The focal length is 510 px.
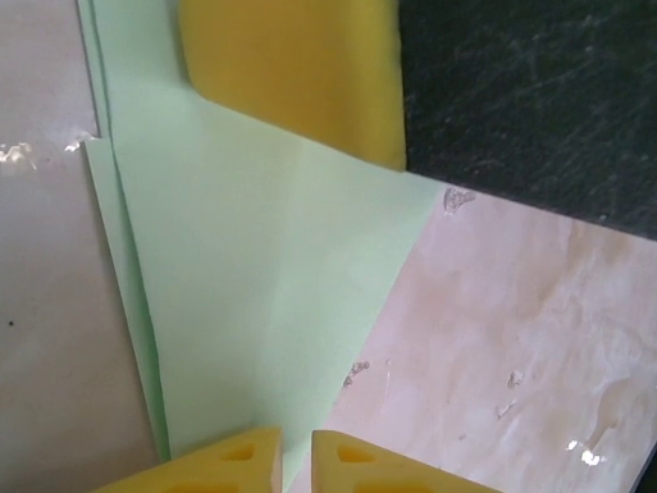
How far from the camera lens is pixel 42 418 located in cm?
6.9

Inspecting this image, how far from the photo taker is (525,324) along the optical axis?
16.8 centimetres

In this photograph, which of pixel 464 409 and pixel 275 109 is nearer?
pixel 275 109

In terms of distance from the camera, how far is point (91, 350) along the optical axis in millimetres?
73

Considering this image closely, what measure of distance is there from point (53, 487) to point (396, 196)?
87 mm

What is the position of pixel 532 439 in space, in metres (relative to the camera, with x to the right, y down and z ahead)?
(0.073, 0.070, 0.182)

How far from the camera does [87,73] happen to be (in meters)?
0.069

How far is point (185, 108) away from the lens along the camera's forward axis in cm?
7.9

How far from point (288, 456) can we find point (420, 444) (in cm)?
4.8

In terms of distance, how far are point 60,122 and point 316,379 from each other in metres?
0.069

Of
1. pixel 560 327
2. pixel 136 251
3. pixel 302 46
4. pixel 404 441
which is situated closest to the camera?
pixel 302 46

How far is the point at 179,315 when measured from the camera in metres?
0.083

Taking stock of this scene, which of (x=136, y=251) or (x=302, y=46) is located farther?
(x=136, y=251)

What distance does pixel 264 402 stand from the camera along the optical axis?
0.318 feet

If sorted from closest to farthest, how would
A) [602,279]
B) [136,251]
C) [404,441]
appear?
[136,251]
[404,441]
[602,279]

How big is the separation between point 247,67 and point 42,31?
0.028m

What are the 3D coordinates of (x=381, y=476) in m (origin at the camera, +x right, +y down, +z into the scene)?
(0.007, 0.033, 0.071)

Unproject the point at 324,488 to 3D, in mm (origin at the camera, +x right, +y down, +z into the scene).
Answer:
(0, 33, 68)

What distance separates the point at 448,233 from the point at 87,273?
0.296ft

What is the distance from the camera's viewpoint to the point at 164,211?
79 millimetres

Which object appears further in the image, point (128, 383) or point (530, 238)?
point (530, 238)

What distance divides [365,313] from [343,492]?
0.052m

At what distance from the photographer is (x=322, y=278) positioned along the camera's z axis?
0.340 ft
